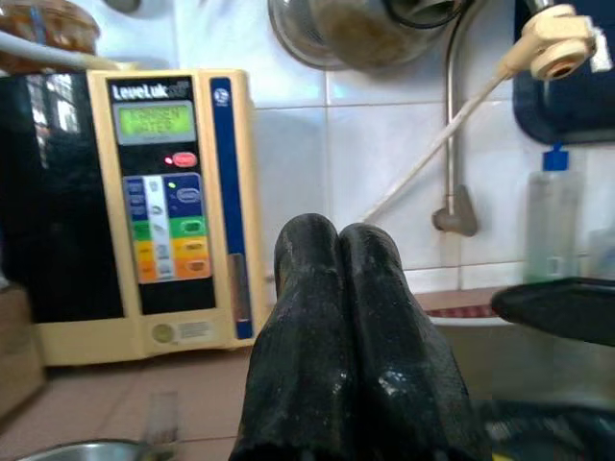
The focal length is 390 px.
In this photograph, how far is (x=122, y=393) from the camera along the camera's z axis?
351 millimetres

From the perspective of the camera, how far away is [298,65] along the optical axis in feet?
1.69

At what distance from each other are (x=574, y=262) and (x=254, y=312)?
44.4 centimetres

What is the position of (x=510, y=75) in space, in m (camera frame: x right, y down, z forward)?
(0.203, -0.156, 0.389)

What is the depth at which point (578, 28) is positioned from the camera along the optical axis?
1.116ft

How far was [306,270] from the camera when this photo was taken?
7.4cm

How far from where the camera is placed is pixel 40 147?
1.092ft

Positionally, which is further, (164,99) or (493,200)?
(493,200)

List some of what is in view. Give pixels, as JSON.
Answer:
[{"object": "cream water ioniser", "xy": [163, 206]}]

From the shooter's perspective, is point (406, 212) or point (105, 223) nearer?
point (105, 223)

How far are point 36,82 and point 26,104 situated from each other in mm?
21

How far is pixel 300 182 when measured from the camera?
53.6cm

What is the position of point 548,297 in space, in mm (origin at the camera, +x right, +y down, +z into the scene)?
(117, 34, 189)

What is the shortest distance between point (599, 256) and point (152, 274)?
0.58 m

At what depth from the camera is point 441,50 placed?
527mm

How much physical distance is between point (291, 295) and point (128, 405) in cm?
33.9

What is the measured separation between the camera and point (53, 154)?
0.33m

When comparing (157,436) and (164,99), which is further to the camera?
(164,99)
